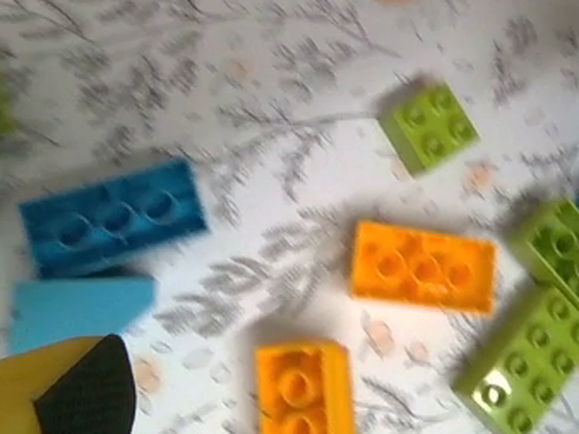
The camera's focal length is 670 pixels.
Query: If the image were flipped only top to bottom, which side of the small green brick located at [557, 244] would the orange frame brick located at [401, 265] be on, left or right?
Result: left
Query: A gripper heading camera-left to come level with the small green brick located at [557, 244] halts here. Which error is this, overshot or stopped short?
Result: overshot
